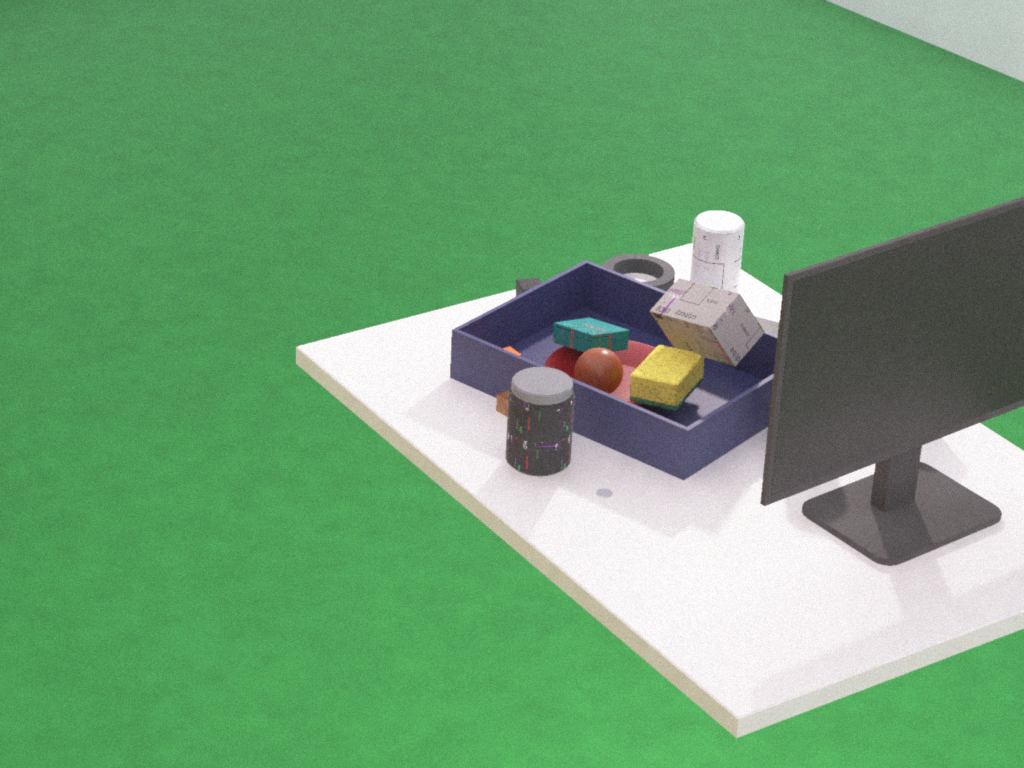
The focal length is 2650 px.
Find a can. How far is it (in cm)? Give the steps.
Pixel: (717, 250)
Opposite edges: (692, 248), (741, 252)
Apparent span = sqrt((741 - 692)**2 + (252 - 248)**2) = 49 px
Actual span ~ 7.2 cm
Distance = focal length * actual span / apparent span = 2650 * 7.2 / 49 = 389.4 cm
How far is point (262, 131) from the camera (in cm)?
636.3
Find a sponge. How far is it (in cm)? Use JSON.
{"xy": [666, 377], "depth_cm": 355.1}
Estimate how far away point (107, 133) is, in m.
6.31
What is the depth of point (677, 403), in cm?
355.0
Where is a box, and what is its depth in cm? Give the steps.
Pixel: (707, 321)
Opposite edges: (655, 305), (760, 336)
Apparent span = sqrt((760 - 655)**2 + (336 - 305)**2) = 109 px
Actual span ~ 15.2 cm
Distance = focal length * actual span / apparent span = 2650 * 15.2 / 109 = 369.5 cm
